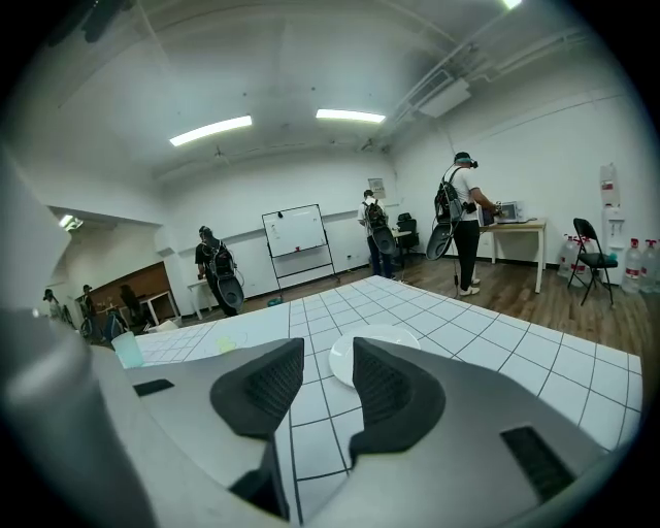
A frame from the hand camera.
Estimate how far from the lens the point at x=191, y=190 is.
2.63 meters.
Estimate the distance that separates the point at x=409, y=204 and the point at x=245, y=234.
4.05 meters.
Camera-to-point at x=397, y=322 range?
0.32 meters.
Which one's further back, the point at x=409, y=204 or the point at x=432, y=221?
The point at x=409, y=204.
